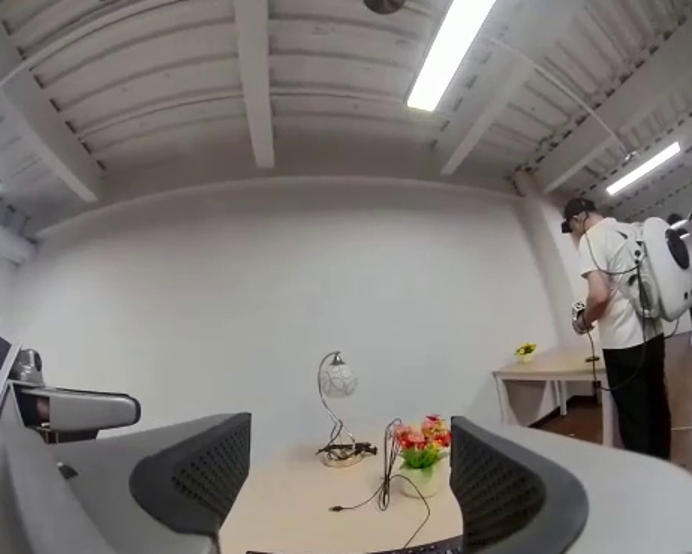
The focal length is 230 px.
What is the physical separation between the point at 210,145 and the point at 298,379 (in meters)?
2.067

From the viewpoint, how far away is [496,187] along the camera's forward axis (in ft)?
7.710

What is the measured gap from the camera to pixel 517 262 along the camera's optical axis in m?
2.123

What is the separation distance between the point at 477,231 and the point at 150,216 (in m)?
2.994

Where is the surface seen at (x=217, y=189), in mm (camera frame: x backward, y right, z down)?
(-1691, -1051, -743)

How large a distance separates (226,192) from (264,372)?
144.3 centimetres

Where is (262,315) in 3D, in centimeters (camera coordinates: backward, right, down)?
(-148.0, -57.1, 25.6)

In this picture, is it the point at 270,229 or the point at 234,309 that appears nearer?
the point at 234,309

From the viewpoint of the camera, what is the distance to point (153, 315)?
132.2 centimetres

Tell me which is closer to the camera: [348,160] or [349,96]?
[349,96]

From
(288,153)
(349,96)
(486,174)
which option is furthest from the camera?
(486,174)

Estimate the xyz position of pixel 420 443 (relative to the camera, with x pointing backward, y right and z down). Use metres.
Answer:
(-0.423, 0.172, 0.381)

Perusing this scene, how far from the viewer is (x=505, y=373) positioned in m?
1.580

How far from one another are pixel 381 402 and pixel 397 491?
1.086 m

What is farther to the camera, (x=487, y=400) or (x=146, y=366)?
(x=487, y=400)

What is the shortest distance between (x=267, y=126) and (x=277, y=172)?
0.426 metres

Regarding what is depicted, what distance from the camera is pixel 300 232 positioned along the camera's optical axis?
1.716m

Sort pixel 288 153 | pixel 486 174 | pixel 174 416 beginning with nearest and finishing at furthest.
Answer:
pixel 174 416
pixel 288 153
pixel 486 174

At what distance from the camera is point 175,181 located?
160.5 centimetres

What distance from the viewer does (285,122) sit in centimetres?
167.1

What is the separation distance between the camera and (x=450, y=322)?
174.2cm

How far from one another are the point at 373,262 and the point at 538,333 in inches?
77.92

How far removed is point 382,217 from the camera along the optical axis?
1.907 metres
